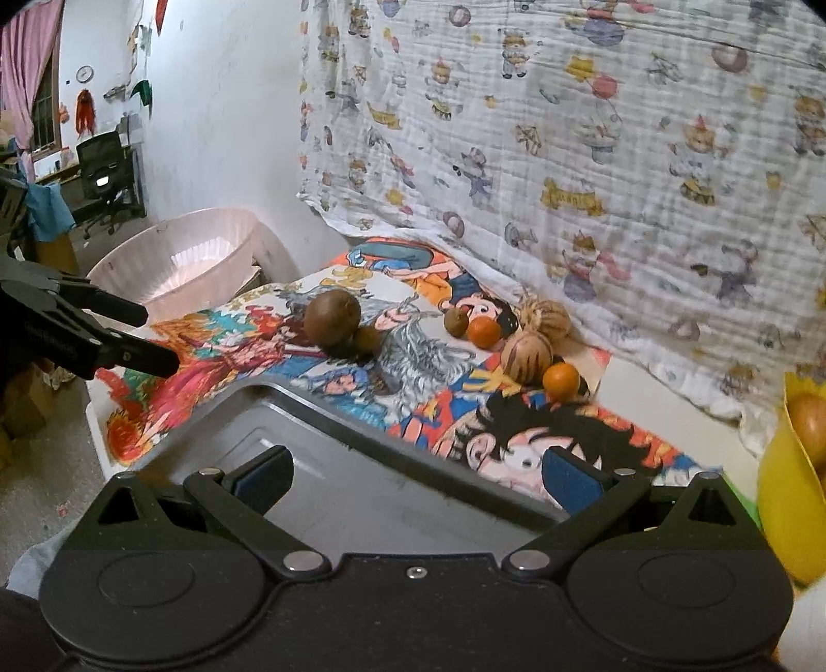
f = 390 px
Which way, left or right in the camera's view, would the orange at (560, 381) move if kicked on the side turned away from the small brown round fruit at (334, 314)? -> Left.
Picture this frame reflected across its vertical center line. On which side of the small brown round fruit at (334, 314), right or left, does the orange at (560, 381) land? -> Left.
